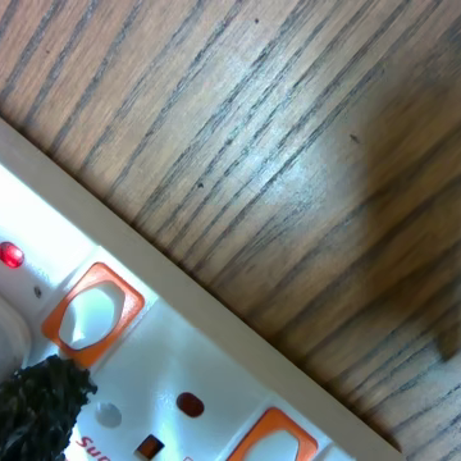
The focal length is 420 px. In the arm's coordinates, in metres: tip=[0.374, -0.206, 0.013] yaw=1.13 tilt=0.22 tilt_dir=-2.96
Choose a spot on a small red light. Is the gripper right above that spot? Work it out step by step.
Small red light: pixel (10, 255)
Where the gripper would land: (292, 334)
Error right in the picture: about -0.063 m
Error up in the picture: about 0.028 m
Picture right, in the arm's axes = (cos(yaw), sin(yaw)) = (cos(1.13), sin(1.13)) = (0.427, 0.904)
Picture up, in the arm's axes = (-sin(yaw), cos(yaw)) = (-0.904, 0.427)
Move = error right * picture right + error up * picture up = -0.063 * (0.427, 0.904) + 0.028 * (-0.904, 0.427) = (-0.052, -0.045) m
Goal = tip + move = (0.374, -0.206) + (-0.052, -0.045) = (0.322, -0.251) m
Distance to move = sqrt((-0.052)^2 + (-0.045)^2) = 0.069 m
Lined up (within 0.02 m)? 0.069 >= 0.02, so no
